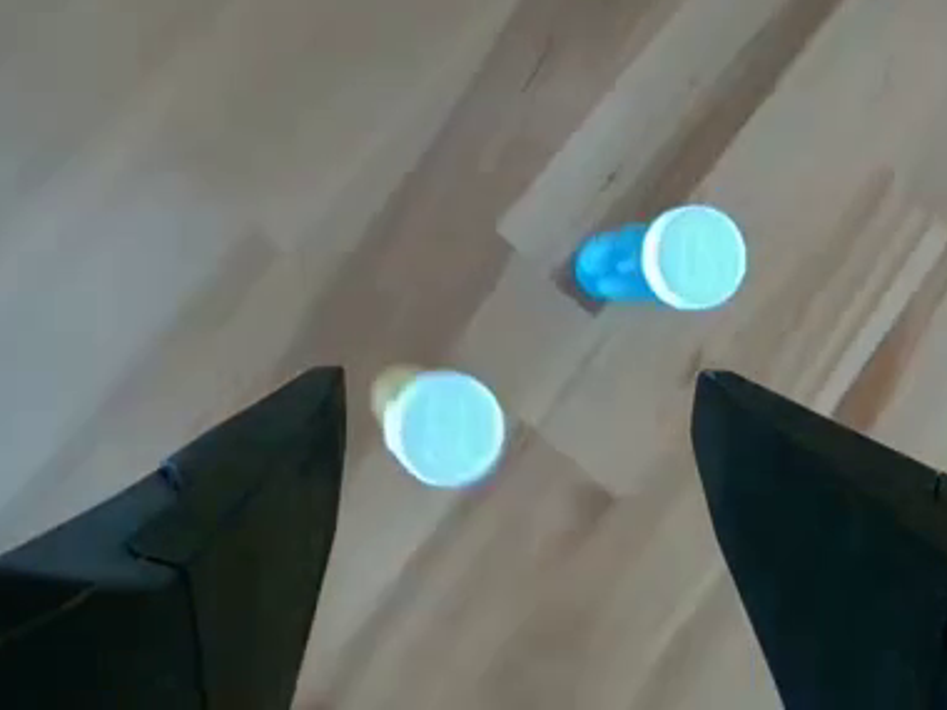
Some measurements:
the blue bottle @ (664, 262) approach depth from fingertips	0.10 meters.
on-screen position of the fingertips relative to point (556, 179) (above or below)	Below.
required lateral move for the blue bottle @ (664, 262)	Right.
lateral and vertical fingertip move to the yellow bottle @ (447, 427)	0.01 meters to the left; 0.05 meters down.
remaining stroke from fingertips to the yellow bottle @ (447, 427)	0.07 meters.
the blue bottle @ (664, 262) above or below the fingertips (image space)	Above.
